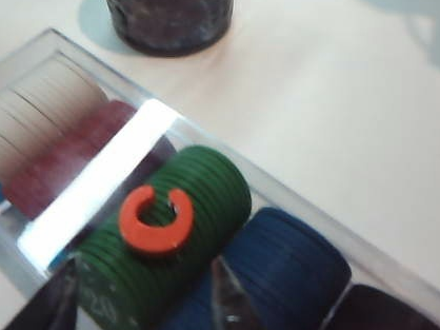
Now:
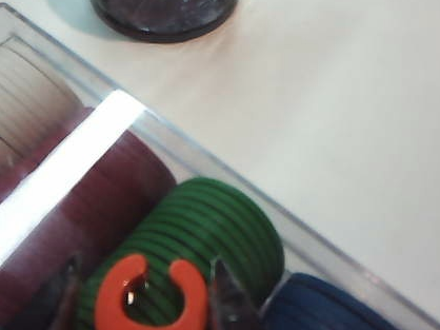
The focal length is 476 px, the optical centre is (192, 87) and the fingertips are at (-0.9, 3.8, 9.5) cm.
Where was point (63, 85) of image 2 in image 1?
[95, 85]
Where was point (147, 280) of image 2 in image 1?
[153, 203]
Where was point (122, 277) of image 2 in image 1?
[137, 200]
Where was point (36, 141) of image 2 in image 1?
[75, 124]
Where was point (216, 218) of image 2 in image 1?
[201, 169]
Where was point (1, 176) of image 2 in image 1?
[51, 147]
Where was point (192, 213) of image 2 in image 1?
[184, 166]
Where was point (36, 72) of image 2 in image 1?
[75, 76]
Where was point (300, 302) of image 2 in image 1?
[267, 226]
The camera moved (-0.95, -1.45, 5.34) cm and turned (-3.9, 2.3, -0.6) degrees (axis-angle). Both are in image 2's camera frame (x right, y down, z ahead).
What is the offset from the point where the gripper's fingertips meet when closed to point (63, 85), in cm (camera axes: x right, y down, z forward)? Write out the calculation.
Match in image 1: (95, 85)
Lens distortion: small
With the camera's turn undone = (95, 85) rotated by (3.9, -2.3, 0.6) degrees = (75, 51)
Parallax in y = 51 - 85 = -34 px
Pixels from centre = 51 - 87 = -36 px
Depth = (focal length · move down - pixels from centre · move ahead) / parallax = (476 · (-1.45) - (-36) · 5.34) / (-34) = (-690.2 - (-192.24)) / (-34) = -497.96 / (-34) = 14.6 cm
Right of the camera = (x - centre x) · depth / focal length = (63 - 192) · 14.6 / 476 = -4.0 cm
Down from the camera = (y - centre y) · depth / focal length = (85 - 87) · 14.6 / 476 = -0.1 cm
Offset = (right, down, depth) - fingertips = (-4.0, -0.1, 14.6) - (-0.9, 3.8, 9.5) = (-3.1, -3.9, 5.1) cm
Between the fingers? no
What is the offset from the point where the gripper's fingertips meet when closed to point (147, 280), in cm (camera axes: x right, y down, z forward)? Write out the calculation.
Match in image 1: (153, 203)
Lens distortion: small
With the camera's turn undone = (153, 203) rotated by (3.9, -2.3, 0.6) degrees = (133, 169)
Parallax in y = 169 - 280 = -111 px
Pixels from centre = 169 - 87 = 82 px
Depth = (focal length · move down - pixels from centre · move ahead) / parallax = (476 · (-1.45) - 82 · 5.34) / (-111) = (-690.2 - 437.88) / (-111) = -1128.08 / (-111) = 10.2 cm
Right of the camera = (x - centre x) · depth / focal length = (147 - 192) · 10.2 / 476 = -1.0 cm
Down from the camera = (y - centre y) · depth / focal length = (280 - 87) · 10.2 / 476 = 4.1 cm
Offset = (right, down, depth) - fingertips = (-1.0, 4.1, 10.2) - (-0.9, 3.8, 9.5) = (-0.1, 0.3, 0.7) cm
Between the fingers? yes
